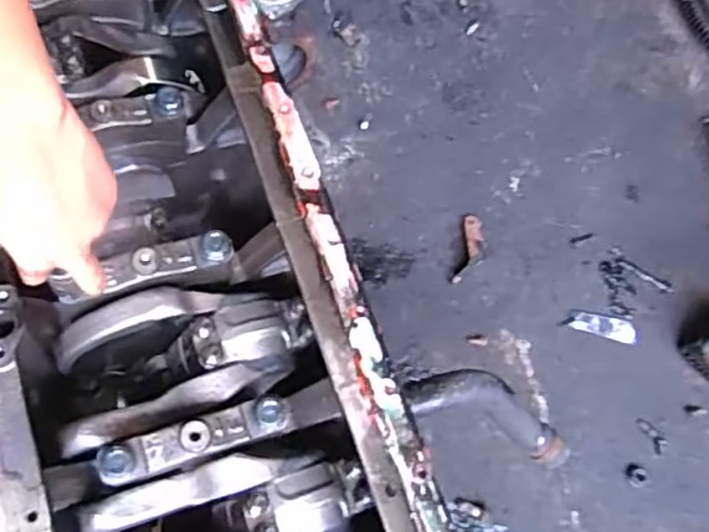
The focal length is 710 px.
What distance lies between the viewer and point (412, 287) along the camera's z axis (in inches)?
47.95

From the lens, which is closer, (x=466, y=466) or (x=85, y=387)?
(x=85, y=387)

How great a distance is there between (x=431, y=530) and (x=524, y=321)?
689 mm

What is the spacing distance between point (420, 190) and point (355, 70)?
0.892 ft

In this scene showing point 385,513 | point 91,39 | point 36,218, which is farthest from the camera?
point 91,39

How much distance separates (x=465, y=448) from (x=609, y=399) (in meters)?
0.253

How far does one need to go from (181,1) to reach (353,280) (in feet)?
1.358

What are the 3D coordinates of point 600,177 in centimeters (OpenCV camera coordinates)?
(43.9, -16.4, 134.7)

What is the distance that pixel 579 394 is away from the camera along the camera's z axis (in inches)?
48.07

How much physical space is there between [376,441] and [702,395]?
84.0 centimetres

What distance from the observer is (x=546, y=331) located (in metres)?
1.244

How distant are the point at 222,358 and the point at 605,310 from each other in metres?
0.828

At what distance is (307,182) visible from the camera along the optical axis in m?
0.680

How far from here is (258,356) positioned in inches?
25.90

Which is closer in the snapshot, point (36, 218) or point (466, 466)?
point (36, 218)

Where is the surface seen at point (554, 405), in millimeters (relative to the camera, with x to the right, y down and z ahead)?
(318, 225, 1213)

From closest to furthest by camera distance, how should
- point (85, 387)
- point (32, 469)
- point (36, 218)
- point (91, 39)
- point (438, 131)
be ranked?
point (36, 218), point (32, 469), point (91, 39), point (85, 387), point (438, 131)

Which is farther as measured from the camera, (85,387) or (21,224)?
(85,387)

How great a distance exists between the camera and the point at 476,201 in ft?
4.256

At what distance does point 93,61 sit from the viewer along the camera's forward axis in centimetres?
72.4

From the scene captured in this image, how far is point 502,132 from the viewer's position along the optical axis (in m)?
1.349

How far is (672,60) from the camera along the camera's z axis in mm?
1453

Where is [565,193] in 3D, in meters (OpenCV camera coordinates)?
(0.374, -0.133, 1.332)
